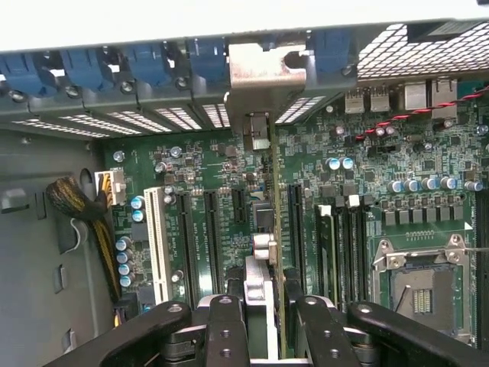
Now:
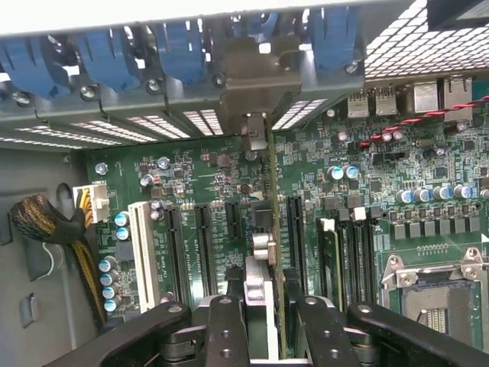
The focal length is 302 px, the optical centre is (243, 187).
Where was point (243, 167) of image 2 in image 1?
[248, 157]
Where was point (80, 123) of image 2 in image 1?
[114, 113]
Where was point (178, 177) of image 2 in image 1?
[189, 165]
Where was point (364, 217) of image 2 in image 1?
[357, 204]
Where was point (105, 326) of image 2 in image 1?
[119, 300]
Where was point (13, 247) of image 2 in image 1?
[46, 222]
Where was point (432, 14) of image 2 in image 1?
[409, 30]
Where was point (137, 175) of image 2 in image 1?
[152, 163]
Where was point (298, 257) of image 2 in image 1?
[297, 240]
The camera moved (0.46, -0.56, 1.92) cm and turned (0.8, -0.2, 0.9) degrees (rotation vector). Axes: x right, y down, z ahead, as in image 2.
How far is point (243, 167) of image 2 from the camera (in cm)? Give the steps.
In image 1: (248, 157)
Lens distortion: small
Without the rotation = (248, 157) rotated by (-0.8, 0.2, -0.9) degrees = (249, 161)
Parallax in x = 249 - 243 = 6 px, too small to triangulate
Depth ≈ 20.2 cm
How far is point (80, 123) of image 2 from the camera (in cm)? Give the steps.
In image 1: (114, 113)
Lens distortion: small
Without the rotation = (114, 113) rotated by (-0.8, 0.2, -0.9) degrees = (115, 120)
Parallax in x = 115 - 80 = 35 px
Pixels from centre = 115 - 243 = -128 px
Depth = (focal length · move right - pixels from centre · move ahead) / parallax = (302 · 0.46 - (-128) · 1.92) / 35 = (138.92 - (-245.76)) / 35 = 384.68 / 35 = 11.0 cm
